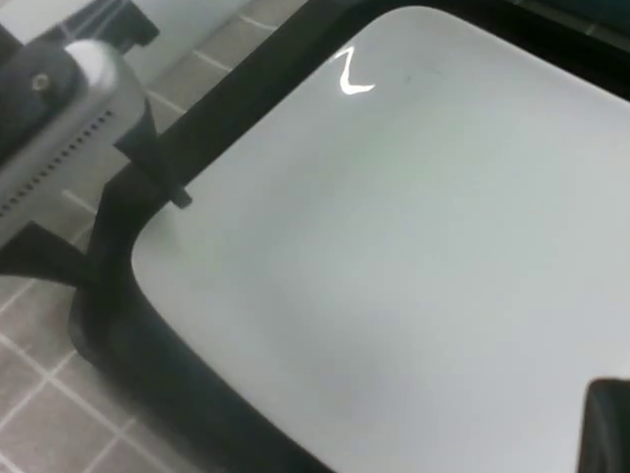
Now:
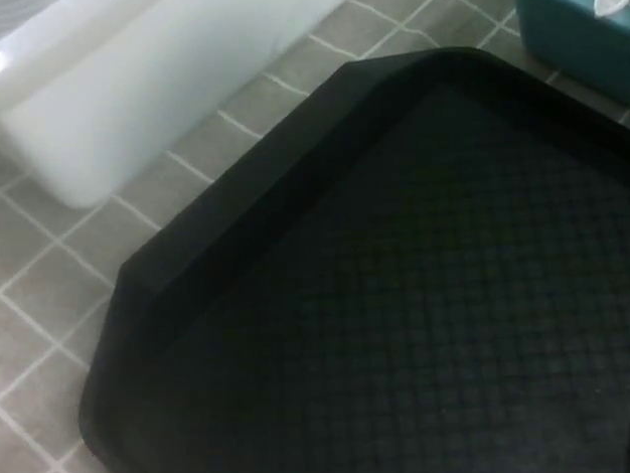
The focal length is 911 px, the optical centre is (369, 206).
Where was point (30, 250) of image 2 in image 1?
hidden
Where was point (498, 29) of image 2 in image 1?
out of view
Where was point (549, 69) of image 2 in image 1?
out of view
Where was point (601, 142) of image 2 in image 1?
[567, 53]
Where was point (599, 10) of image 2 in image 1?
out of view
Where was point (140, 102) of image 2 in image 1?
hidden
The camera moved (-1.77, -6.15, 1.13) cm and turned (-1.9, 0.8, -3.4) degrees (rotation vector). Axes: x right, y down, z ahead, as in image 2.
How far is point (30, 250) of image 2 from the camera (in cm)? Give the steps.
Match in image 1: hidden, so can't triangulate
Depth by eye ≈ 47.5 cm
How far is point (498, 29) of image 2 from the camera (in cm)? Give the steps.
Match in image 1: out of view, so can't triangulate
Depth by eye ≈ 55.2 cm
